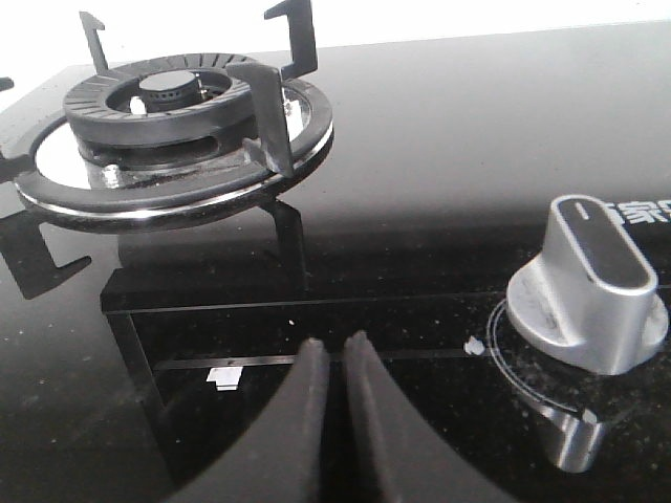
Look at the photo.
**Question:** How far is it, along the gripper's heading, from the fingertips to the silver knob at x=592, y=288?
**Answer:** 21 millimeters.

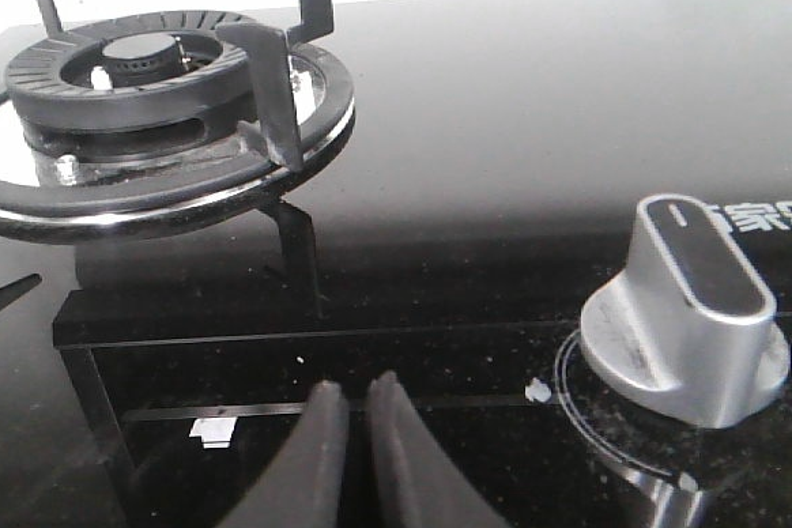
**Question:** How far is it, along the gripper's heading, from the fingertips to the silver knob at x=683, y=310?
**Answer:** 23 millimeters.

